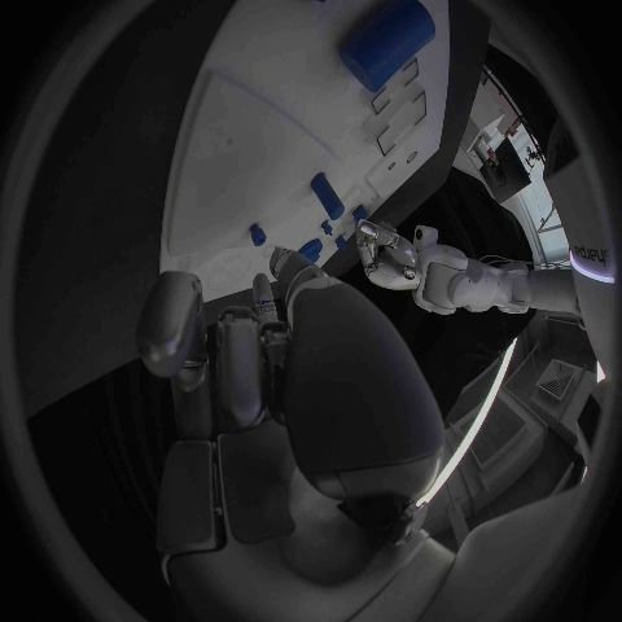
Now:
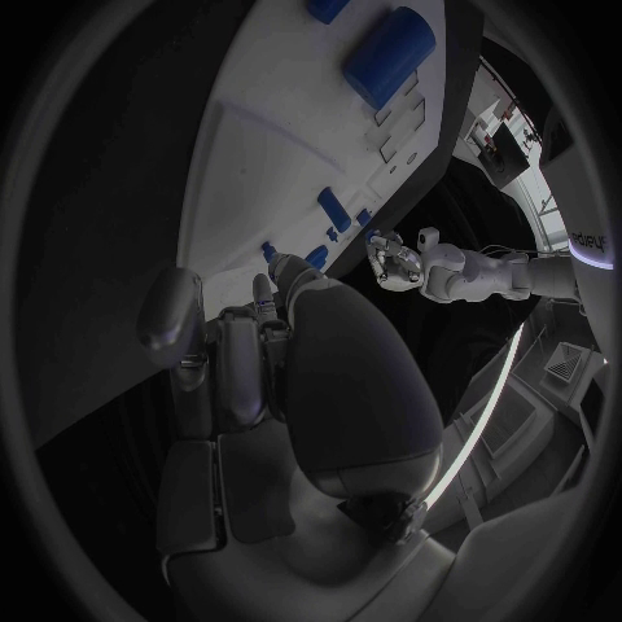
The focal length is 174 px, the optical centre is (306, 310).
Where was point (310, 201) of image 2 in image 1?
[303, 186]
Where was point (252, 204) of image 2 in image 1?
[239, 179]
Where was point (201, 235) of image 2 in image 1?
[185, 206]
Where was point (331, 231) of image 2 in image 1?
[326, 224]
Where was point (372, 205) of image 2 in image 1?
[369, 202]
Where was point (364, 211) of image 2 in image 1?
[361, 207]
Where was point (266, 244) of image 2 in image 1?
[254, 226]
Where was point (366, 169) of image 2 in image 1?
[363, 161]
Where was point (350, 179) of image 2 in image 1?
[347, 170]
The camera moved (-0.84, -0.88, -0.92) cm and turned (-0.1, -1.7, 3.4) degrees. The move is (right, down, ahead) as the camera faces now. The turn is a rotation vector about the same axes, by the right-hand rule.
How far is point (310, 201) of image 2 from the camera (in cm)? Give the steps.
Same point in image 1: (303, 186)
Lens distortion: too large to triangulate
Estimated depth ≈ 15.7 cm
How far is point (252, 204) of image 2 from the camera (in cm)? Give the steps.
Same point in image 1: (239, 179)
Lens distortion: too large to triangulate
Estimated depth ≈ 11.4 cm
